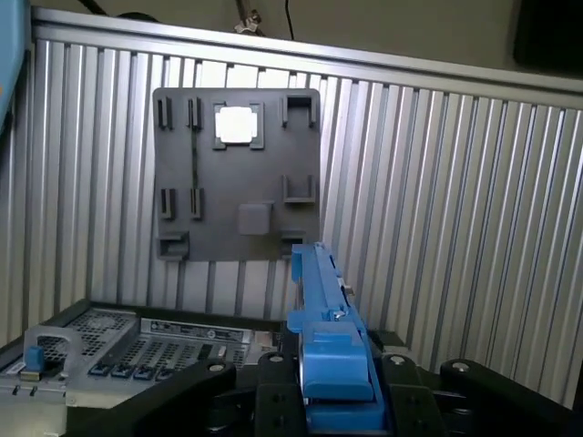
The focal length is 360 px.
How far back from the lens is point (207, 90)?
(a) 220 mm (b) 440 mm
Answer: (b) 440 mm
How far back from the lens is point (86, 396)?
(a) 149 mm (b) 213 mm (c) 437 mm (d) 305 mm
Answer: (d) 305 mm
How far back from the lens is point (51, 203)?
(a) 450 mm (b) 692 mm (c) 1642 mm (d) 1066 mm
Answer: (a) 450 mm
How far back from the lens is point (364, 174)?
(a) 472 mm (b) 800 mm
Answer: (a) 472 mm
